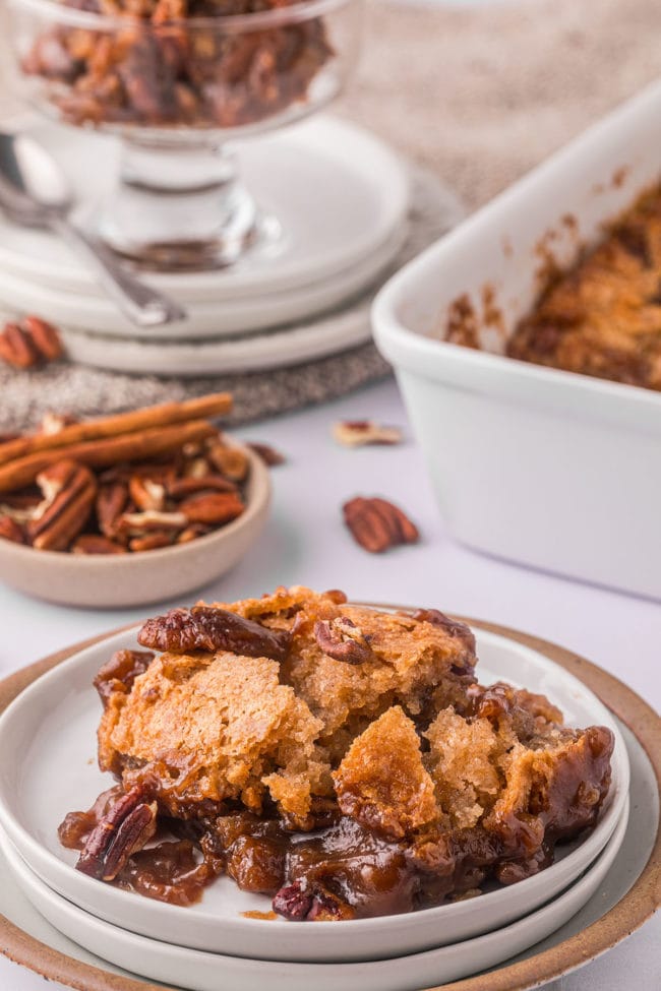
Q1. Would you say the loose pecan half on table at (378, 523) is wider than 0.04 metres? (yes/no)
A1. No.

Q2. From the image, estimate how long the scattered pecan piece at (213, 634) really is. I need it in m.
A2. ~0.037 metres.

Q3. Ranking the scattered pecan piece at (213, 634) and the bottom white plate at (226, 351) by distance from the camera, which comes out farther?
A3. The bottom white plate.

